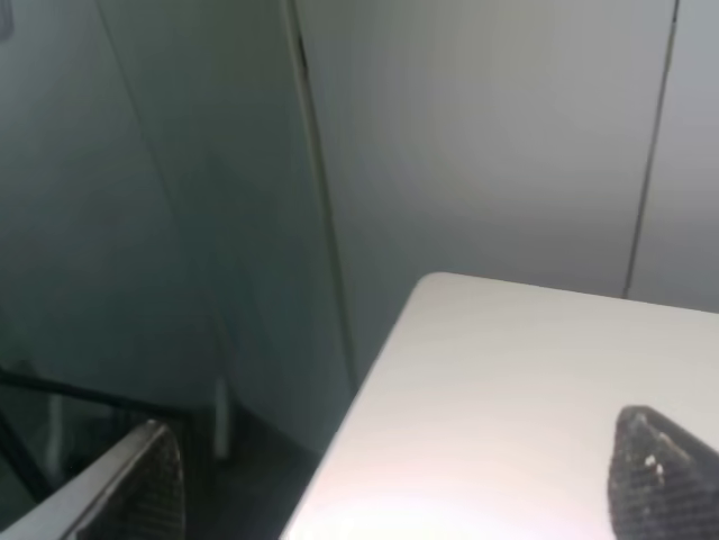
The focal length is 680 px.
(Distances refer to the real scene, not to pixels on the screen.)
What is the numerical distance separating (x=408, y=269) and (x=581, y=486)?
483 mm

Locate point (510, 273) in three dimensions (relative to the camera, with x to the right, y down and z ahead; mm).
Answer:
(198, 10, 888)

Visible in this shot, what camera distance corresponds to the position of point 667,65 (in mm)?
634

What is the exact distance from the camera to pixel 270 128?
0.97m

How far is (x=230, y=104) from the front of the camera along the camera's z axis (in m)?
0.99

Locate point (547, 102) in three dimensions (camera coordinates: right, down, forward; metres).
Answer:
(0.197, -0.170, 0.715)

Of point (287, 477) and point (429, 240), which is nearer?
point (429, 240)

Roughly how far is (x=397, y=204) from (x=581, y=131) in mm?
274

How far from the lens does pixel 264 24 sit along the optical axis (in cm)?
84.7

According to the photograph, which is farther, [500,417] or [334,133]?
[334,133]

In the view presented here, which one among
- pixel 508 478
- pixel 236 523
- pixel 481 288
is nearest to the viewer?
pixel 508 478

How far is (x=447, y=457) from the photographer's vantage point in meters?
0.58

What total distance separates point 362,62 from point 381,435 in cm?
43.4

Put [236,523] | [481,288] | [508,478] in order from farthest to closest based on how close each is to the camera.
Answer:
1. [236,523]
2. [481,288]
3. [508,478]

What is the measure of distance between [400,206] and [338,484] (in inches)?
17.18

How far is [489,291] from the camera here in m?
0.76

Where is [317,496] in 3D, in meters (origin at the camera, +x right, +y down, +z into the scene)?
(-0.034, 0.190, 0.568)

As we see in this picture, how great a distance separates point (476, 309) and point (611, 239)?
181mm

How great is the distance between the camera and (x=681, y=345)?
66.9 centimetres

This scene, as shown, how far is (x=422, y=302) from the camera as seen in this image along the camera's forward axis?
76.1cm

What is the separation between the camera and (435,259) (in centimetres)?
94.4

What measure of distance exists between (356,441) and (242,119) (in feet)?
1.84

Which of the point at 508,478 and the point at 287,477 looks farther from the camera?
the point at 287,477
